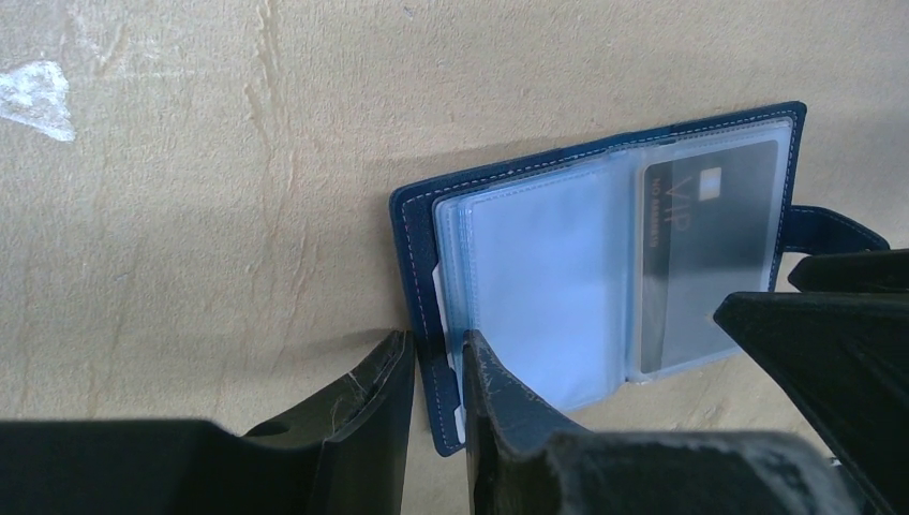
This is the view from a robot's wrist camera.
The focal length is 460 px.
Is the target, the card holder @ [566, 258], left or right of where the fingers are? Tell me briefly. I'm going with right.
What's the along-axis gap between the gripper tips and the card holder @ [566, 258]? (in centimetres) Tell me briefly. 2.3 centimetres ahead.
